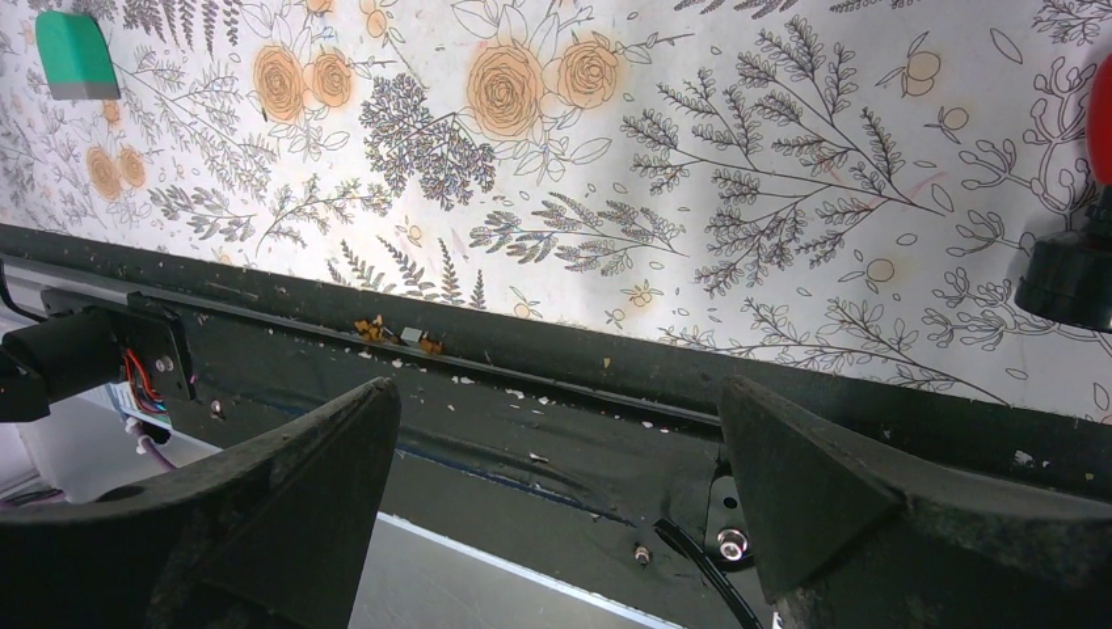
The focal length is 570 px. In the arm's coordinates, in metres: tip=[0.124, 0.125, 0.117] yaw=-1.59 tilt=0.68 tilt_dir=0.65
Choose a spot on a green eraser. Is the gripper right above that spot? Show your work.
Green eraser: pixel (67, 33)
Going straight down, the gripper lands at: (681, 278)
Error right in the image ≈ -0.394 m
Error up in the image ≈ 0.119 m
Image right, in the arm's axes = (cos(yaw), sin(yaw)) = (cos(-1.59), sin(-1.59)) = (-0.019, -1.000)
Image up, in the arm's axes = (-sin(yaw), cos(yaw)) = (1.000, -0.019)
Move = error right · image right + error up · image up = -0.394 · (-0.019, -1.000) + 0.119 · (1.000, -0.019) = (0.126, 0.392) m
New position = tip + move = (0.124, 0.125) + (0.126, 0.392) = (0.250, 0.517) m
Length of the move = √(0.126² + 0.392²) = 0.412 m
Lined up (within 0.02 m)? 0.412 ≥ 0.02, so no
